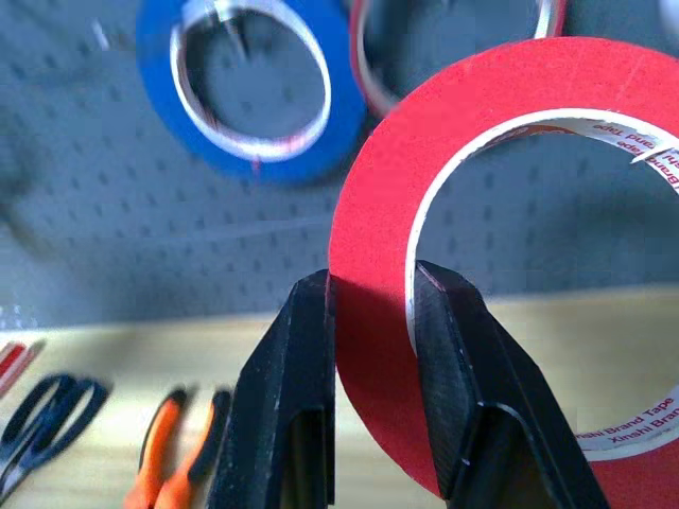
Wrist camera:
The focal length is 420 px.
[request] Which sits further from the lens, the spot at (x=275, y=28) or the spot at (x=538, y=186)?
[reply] The spot at (x=538, y=186).
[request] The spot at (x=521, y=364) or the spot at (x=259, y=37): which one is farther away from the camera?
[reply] The spot at (x=259, y=37).
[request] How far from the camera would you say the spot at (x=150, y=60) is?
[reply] About 0.225 m.
